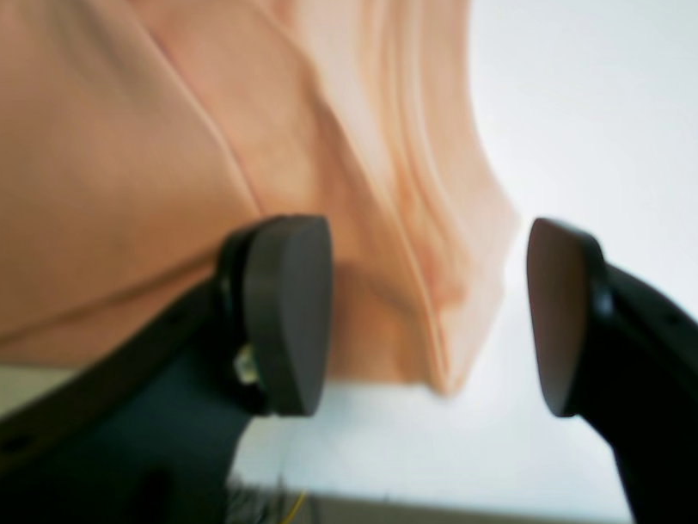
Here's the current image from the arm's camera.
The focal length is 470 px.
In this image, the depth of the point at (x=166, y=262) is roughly 7.0 inches.
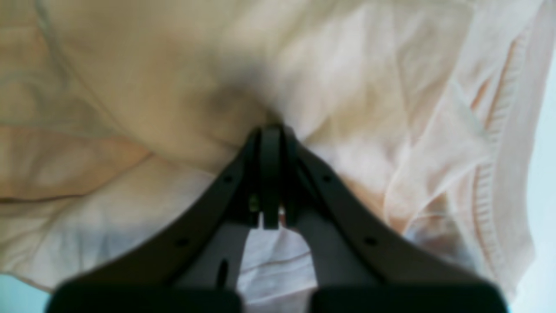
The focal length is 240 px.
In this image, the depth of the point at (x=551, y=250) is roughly 4.9 inches.
